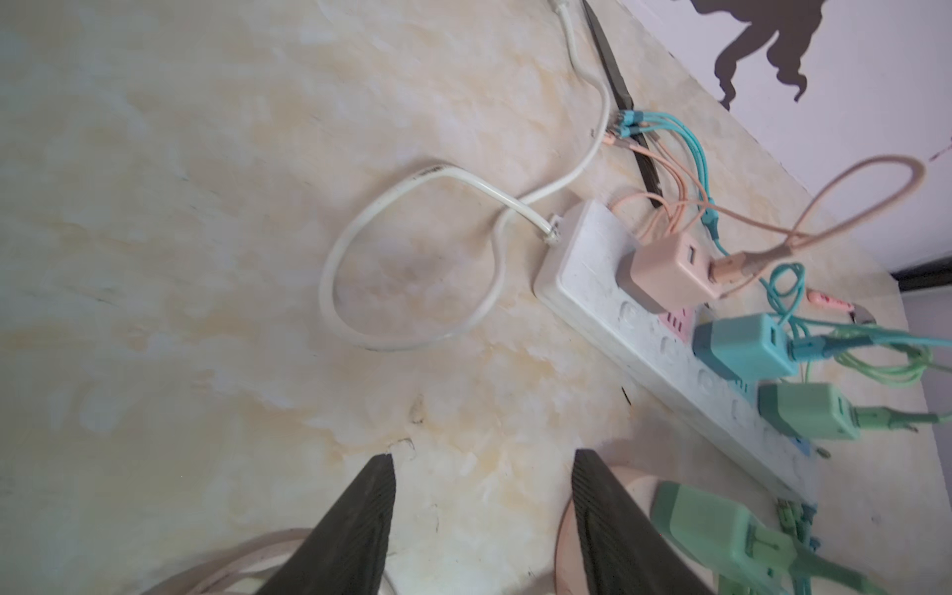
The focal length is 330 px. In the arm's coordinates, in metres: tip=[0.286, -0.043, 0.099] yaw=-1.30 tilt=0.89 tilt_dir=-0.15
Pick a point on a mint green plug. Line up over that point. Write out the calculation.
Mint green plug: pixel (803, 411)
Spot straight below the gripper: (402, 442)
Gap right in the image ≈ 0.281 m
Gap up in the image ≈ 0.012 m
Image right, in the arm's axes = (cos(yaw), sin(yaw)) = (cos(-1.30), sin(-1.30)) = (0.267, -0.964)
Image up, in the arm's axes = (-sin(yaw), cos(yaw)) = (0.964, 0.267)
Move = gap right * image right + gap up * image up = 0.281 * (0.267, -0.964) + 0.012 * (0.964, 0.267) = (0.087, -0.268) m
Goal = tip + move = (0.286, -0.043) + (0.087, -0.268) = (0.373, -0.311) m
Distance to move = sqrt(0.087^2 + (-0.268)^2) = 0.282 m
Lined up before the move (within 0.02 m)? 0.282 >= 0.02, so no
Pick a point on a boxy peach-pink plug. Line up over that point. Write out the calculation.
Boxy peach-pink plug: pixel (670, 271)
Spot straight below the gripper: (402, 442)
Gap right in the image ≈ 0.134 m
Gap up in the image ≈ 0.086 m
Image right, in the arm's axes = (cos(yaw), sin(yaw)) = (cos(-1.30), sin(-1.30)) = (0.267, -0.964)
Image up, in the arm's axes = (-sin(yaw), cos(yaw)) = (0.964, 0.267)
Move = gap right * image right + gap up * image up = 0.134 * (0.267, -0.964) + 0.086 * (0.964, 0.267) = (0.119, -0.106) m
Goal = tip + move = (0.286, -0.043) + (0.119, -0.106) = (0.405, -0.149) m
Distance to move = sqrt(0.119^2 + (-0.106)^2) = 0.159 m
Lined up before the move (within 0.02 m)? 0.159 >= 0.02, so no
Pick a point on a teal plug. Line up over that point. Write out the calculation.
Teal plug: pixel (741, 344)
Spot straight below the gripper: (402, 442)
Gap right in the image ≈ 0.205 m
Gap up in the image ≈ 0.052 m
Image right, in the arm's axes = (cos(yaw), sin(yaw)) = (cos(-1.30), sin(-1.30)) = (0.267, -0.964)
Image up, in the arm's axes = (-sin(yaw), cos(yaw)) = (0.964, 0.267)
Move = gap right * image right + gap up * image up = 0.205 * (0.267, -0.964) + 0.052 * (0.964, 0.267) = (0.105, -0.184) m
Goal = tip + move = (0.286, -0.043) + (0.105, -0.184) = (0.391, -0.227) m
Distance to move = sqrt(0.105^2 + (-0.184)^2) = 0.212 m
Lined up before the move (within 0.02 m)? 0.212 >= 0.02, so no
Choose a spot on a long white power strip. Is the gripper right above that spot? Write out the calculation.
Long white power strip: pixel (593, 278)
Spot straight below the gripper: (402, 442)
Gap right in the image ≈ 0.110 m
Gap up in the image ≈ 0.091 m
Image right, in the arm's axes = (cos(yaw), sin(yaw)) = (cos(-1.30), sin(-1.30)) = (0.267, -0.964)
Image up, in the arm's axes = (-sin(yaw), cos(yaw)) = (0.964, 0.267)
Move = gap right * image right + gap up * image up = 0.110 * (0.267, -0.964) + 0.091 * (0.964, 0.267) = (0.117, -0.082) m
Goal = tip + move = (0.286, -0.043) + (0.117, -0.082) = (0.403, -0.125) m
Distance to move = sqrt(0.117^2 + (-0.082)^2) = 0.143 m
Lined up (within 0.02 m)? 0.143 >= 0.02, so no
